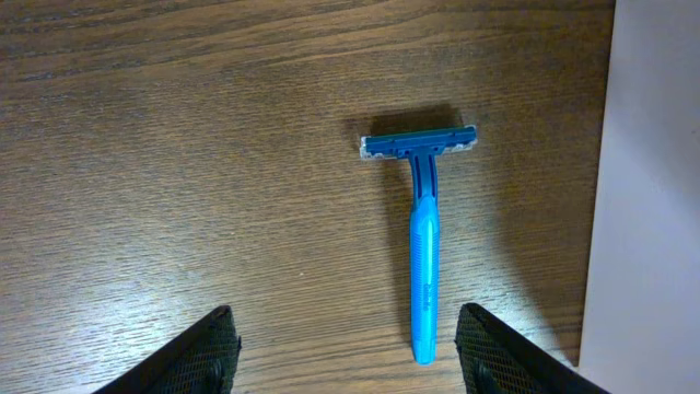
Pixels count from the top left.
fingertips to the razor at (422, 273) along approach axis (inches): 2
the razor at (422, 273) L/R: right
